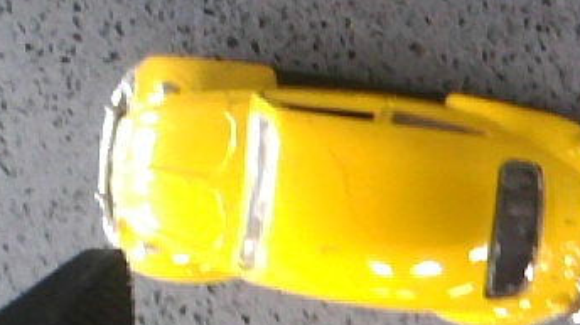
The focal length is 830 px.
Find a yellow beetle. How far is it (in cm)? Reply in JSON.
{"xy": [471, 209], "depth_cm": 16.2}
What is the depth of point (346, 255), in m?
0.162
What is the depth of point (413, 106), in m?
0.172
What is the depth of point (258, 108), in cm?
17.0
